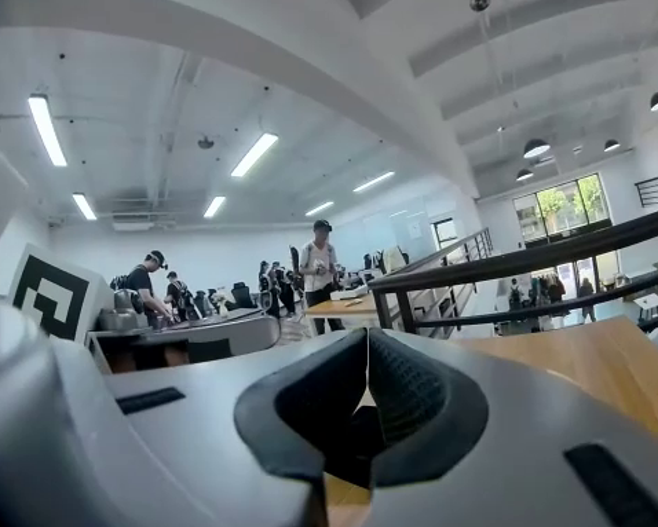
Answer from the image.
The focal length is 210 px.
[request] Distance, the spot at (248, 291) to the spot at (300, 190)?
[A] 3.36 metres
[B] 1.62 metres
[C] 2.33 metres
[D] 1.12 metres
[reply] A
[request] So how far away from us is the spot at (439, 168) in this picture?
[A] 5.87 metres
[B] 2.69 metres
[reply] B
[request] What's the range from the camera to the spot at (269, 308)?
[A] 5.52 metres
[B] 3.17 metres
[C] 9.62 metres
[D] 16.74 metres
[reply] A
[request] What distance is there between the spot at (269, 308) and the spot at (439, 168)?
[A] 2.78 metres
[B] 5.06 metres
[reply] B
